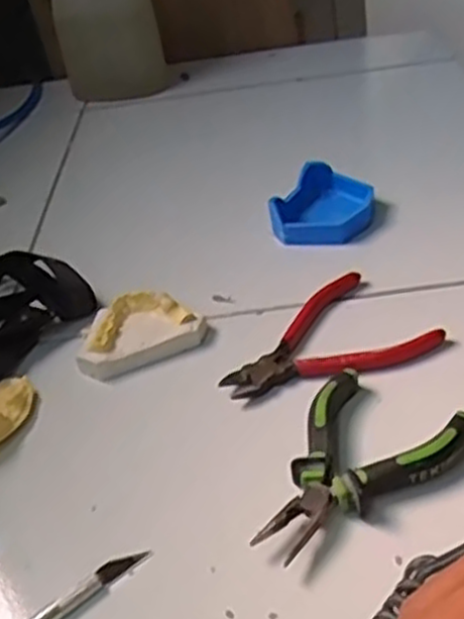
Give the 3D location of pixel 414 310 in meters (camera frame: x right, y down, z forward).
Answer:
(0.110, 0.001, 0.464)

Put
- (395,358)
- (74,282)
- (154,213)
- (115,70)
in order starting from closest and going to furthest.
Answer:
(395,358) → (74,282) → (115,70) → (154,213)

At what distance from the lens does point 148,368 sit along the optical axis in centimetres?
45.6

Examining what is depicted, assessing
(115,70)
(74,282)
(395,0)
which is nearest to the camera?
(74,282)

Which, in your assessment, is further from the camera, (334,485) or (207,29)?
(207,29)

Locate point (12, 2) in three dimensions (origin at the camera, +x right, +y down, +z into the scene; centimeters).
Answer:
(-23.4, -32.8, 83.3)

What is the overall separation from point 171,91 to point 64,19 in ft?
0.418

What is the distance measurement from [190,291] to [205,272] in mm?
31

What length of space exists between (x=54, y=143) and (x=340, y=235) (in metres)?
0.362

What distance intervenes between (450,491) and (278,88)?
0.535 m

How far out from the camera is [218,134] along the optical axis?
84.3cm

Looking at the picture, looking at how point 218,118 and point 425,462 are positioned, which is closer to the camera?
point 425,462

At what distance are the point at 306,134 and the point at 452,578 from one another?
0.617 m

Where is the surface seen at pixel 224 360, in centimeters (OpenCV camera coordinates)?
(-0.4, 3.0, 44.9)

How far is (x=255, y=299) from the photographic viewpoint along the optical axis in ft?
3.093

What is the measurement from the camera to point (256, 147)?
841mm

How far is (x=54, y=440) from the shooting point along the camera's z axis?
431 mm

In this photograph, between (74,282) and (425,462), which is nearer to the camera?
(425,462)

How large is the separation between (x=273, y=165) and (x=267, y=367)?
46.0 centimetres

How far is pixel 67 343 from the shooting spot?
0.495 metres

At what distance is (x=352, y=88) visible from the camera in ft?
2.480

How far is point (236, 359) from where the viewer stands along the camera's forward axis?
0.448 meters

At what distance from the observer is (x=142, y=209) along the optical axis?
900 millimetres
